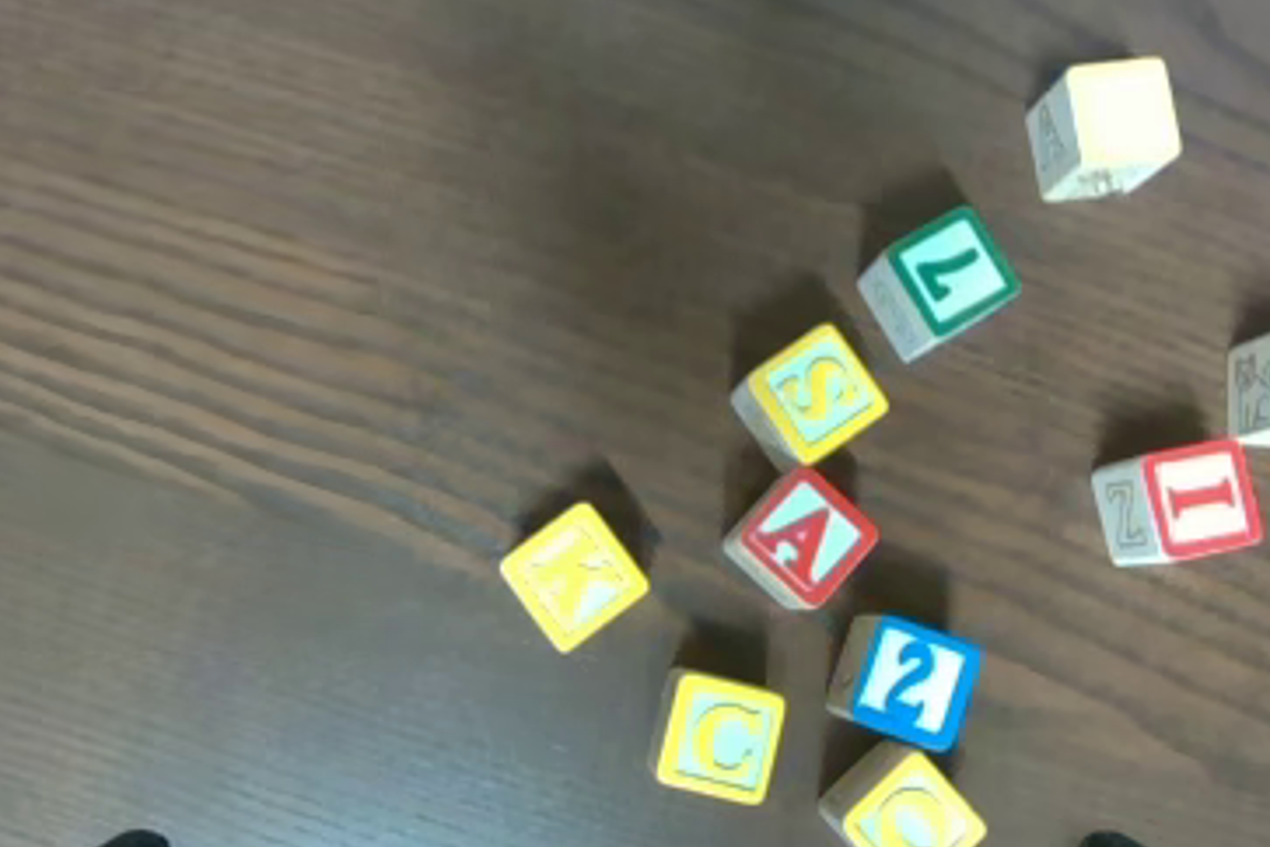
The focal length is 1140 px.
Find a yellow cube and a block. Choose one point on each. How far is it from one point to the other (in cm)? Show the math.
Yellow cube: pixel (575, 579), depth ≈ 30.5 cm
Block: pixel (1103, 117), depth ≈ 32.6 cm
Difference in the image plane ≈ 20.1 cm
Depth difference = 32.6 − 30.5 = 2.1 cm
Total distance = √(difference in the image plane² + depth difference²) = √(20.1² + 2.1²) = 20.2 cm
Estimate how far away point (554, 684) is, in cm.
33.2
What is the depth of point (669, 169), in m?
0.350
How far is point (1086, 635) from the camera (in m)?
0.342
